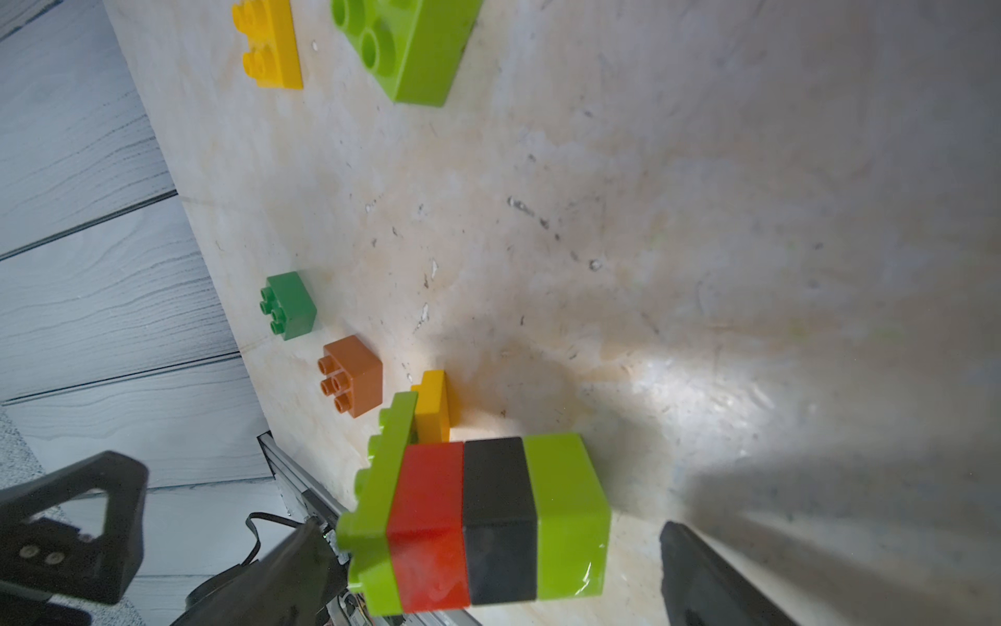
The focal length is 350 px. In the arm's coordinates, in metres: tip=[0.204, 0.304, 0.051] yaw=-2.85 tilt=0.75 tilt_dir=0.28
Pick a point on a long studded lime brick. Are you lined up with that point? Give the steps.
Long studded lime brick: at (408, 37)
Going straight down, the gripper lands at: (496, 533)
Gap right in the picture ≈ -0.045 m
Gap up in the picture ≈ 0.110 m
Picture right, in the arm's axes = (cos(yaw), sin(yaw)) = (cos(-2.85), sin(-2.85)) = (-0.958, -0.287)
Picture up, in the arm's axes = (-sin(yaw), cos(yaw)) = (0.287, -0.958)
Move = gap right × picture right + gap up × picture up = -0.045 × (-0.958, -0.287) + 0.110 × (0.287, -0.958) = (0.075, -0.092) m
Goal = tip + move = (0.204, 0.304) + (0.075, -0.092) = (0.279, 0.212) m
Length of the move = √(0.075² + (-0.092)²) = 0.119 m
Lined up (within 0.02 m)? 0.119 ≥ 0.02, so no
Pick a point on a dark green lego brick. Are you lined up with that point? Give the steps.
Dark green lego brick: at (287, 303)
Going straight down, the gripper lands at: (496, 533)
Gap right in the picture ≈ -0.204 m
Gap up in the picture ≈ 0.001 m
Picture right, in the arm's axes = (cos(yaw), sin(yaw)) = (cos(-2.85), sin(-2.85)) = (-0.958, -0.287)
Picture up, in the arm's axes = (-sin(yaw), cos(yaw)) = (0.287, -0.958)
Move = gap right × picture right + gap up × picture up = -0.204 × (-0.958, -0.287) + 0.001 × (0.287, -0.958) = (0.196, 0.058) m
Goal = tip + move = (0.204, 0.304) + (0.196, 0.058) = (0.400, 0.362) m
Length of the move = √(0.196² + 0.058²) = 0.204 m
Lined up (within 0.02 m)? 0.204 ≥ 0.02, so no
